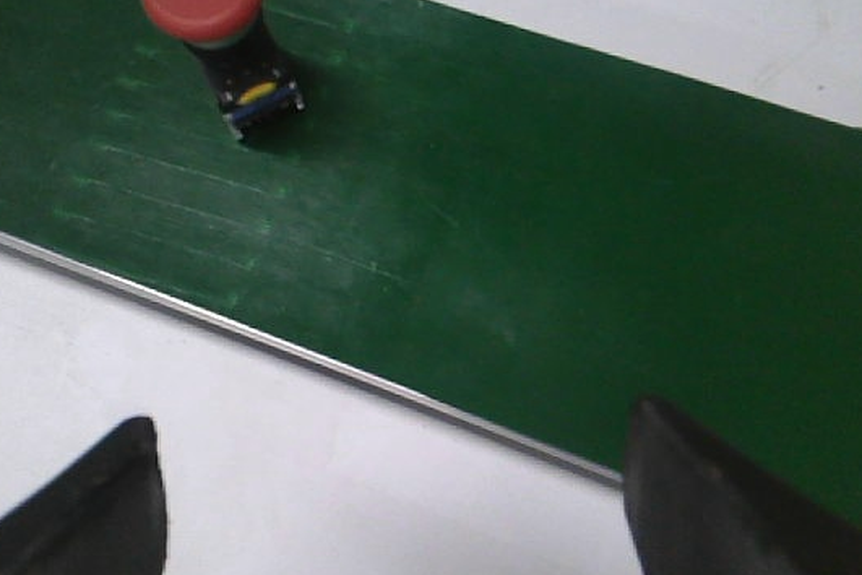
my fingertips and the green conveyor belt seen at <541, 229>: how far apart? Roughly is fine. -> Around 7in
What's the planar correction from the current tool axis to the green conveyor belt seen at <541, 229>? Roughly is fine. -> 2in right, 1in down
